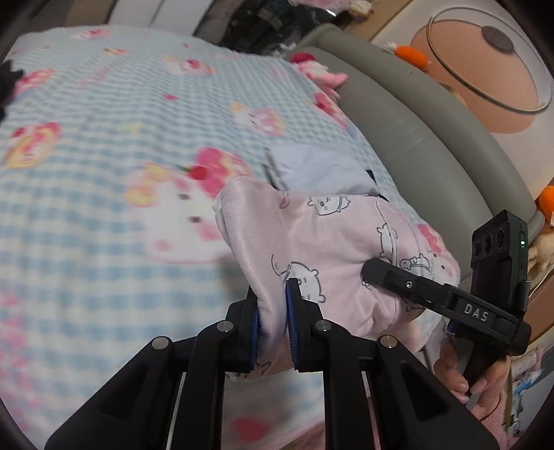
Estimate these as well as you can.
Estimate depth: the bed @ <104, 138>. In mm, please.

223 mm

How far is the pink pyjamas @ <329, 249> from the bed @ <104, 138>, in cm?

33.4 cm

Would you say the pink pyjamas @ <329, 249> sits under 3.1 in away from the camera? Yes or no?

no

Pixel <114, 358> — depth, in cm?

11.5 cm

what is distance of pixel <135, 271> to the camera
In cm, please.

16.8 cm

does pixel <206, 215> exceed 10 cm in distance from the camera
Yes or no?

yes

